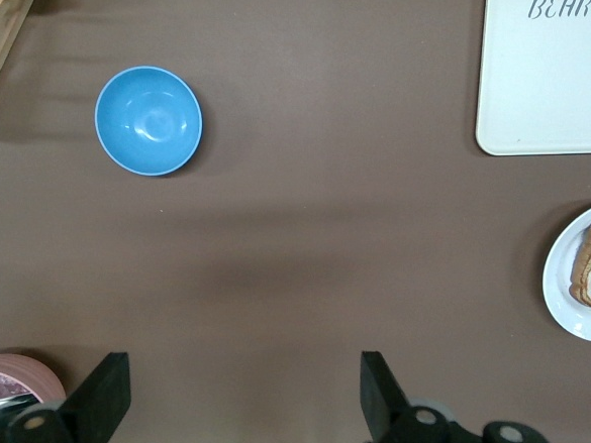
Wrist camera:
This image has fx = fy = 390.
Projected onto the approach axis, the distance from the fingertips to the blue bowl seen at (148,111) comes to 36.9 cm.
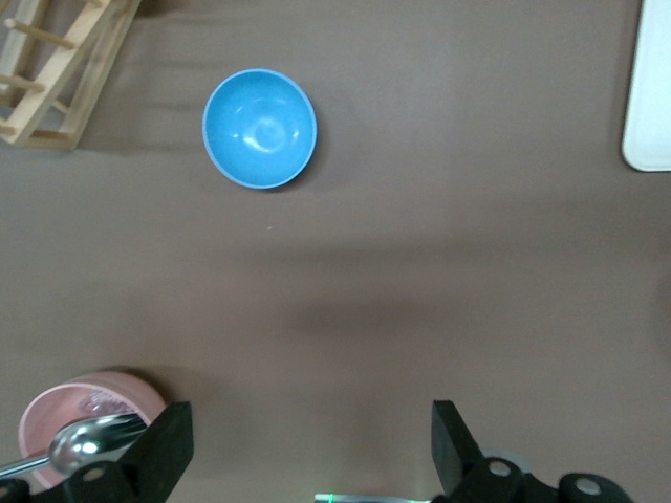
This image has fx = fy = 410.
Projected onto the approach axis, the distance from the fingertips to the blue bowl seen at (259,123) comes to 35.8 cm.
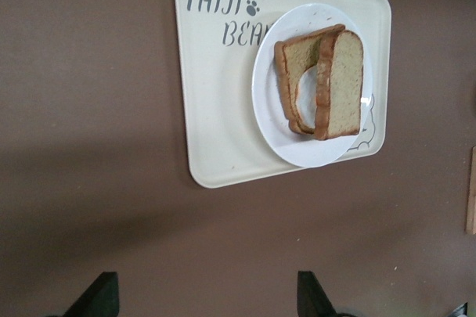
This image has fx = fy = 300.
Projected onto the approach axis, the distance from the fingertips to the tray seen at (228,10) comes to 23.5 cm.
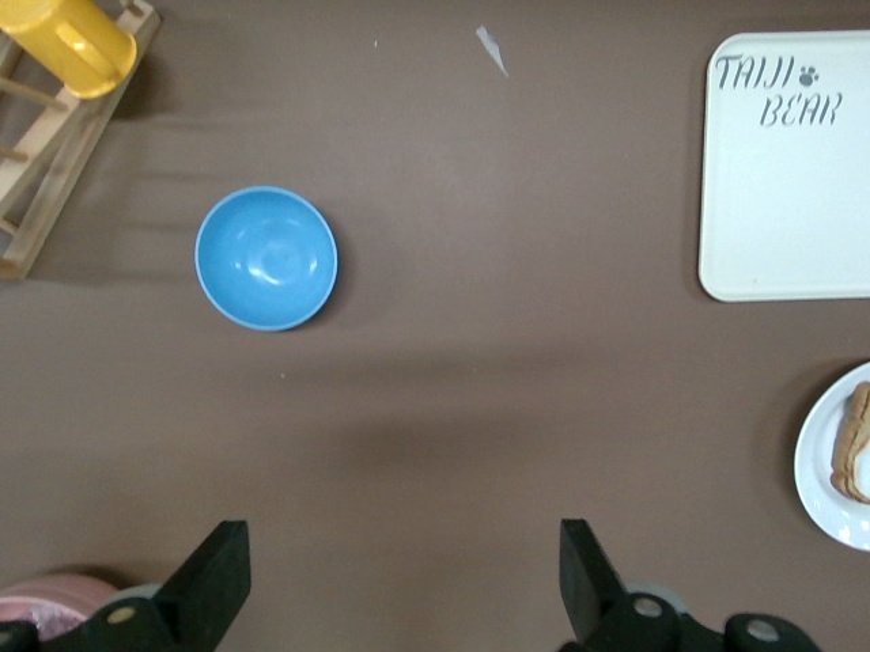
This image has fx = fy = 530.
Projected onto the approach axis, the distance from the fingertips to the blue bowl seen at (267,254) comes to 37.6 cm.
